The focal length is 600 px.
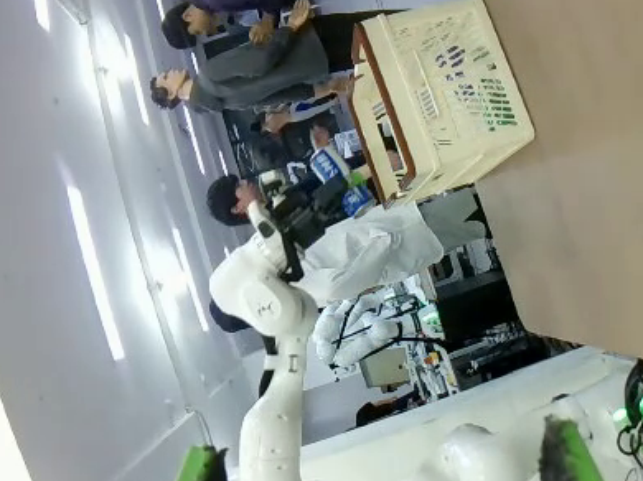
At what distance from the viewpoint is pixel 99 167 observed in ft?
12.583

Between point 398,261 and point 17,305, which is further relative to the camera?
point 17,305

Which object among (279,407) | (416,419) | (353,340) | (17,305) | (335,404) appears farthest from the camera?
(335,404)

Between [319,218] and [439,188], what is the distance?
225 millimetres

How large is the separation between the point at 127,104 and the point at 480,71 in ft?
14.080

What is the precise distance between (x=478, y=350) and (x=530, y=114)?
3.383 m

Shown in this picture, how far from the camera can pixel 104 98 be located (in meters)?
4.176

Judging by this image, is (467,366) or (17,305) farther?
(467,366)

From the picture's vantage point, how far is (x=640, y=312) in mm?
681

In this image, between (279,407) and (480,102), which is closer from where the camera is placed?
(480,102)

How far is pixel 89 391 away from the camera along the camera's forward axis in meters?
2.757

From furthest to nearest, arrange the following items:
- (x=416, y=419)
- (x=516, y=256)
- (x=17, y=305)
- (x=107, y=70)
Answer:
(x=107, y=70) → (x=17, y=305) → (x=416, y=419) → (x=516, y=256)

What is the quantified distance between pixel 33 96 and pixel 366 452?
262.1 cm

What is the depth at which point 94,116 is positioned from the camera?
3961 mm

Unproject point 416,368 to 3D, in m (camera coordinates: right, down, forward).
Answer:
(0.588, 0.801, 3.623)

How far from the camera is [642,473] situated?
38.69 inches

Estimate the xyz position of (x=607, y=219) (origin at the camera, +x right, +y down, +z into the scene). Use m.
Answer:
(0.370, -0.031, 0.709)

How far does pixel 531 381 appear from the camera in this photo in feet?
6.681

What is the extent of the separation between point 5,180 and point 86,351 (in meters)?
0.955

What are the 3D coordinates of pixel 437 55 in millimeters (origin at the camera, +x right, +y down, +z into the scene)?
(169, -282, 854)

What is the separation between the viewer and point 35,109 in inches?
120.33

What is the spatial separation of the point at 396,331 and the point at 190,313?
6.665ft

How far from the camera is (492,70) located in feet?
2.802
